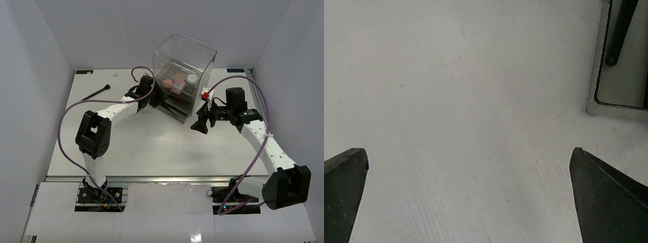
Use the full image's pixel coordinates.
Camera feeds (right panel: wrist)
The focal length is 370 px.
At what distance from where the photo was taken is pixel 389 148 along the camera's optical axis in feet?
1.155

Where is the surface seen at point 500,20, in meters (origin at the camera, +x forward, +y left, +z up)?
(0.364, -0.014, 0.100)

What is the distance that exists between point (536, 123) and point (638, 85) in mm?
98

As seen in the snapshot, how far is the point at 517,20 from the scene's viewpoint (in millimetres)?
362

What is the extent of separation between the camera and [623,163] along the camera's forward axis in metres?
0.326

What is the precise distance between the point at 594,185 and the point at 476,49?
260mm

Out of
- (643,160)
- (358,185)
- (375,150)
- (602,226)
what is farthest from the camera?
(375,150)

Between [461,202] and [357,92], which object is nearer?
[461,202]

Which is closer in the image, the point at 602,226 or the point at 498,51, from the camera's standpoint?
the point at 602,226

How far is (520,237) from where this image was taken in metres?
0.324

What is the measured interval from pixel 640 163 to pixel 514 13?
18.3cm

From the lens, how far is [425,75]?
14.25 inches

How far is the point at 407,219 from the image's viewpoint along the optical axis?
337 mm

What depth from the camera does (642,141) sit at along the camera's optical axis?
0.328m

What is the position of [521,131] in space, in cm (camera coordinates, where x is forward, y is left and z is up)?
(34.1, -3.2, -0.9)

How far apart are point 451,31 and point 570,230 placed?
218 millimetres

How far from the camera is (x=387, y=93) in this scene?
0.363m

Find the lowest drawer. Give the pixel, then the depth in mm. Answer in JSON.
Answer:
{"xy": [625, 88], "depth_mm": 338}
